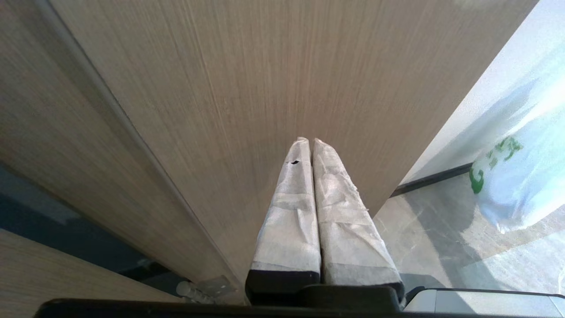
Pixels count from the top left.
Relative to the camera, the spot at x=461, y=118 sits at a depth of 594 mm.
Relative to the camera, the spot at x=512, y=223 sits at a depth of 688 mm.
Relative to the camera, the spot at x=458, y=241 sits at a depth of 787 mm.
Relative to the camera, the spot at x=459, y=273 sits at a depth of 744 mm.
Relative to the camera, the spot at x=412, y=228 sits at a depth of 808 mm.
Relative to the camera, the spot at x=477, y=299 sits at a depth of 474 mm.
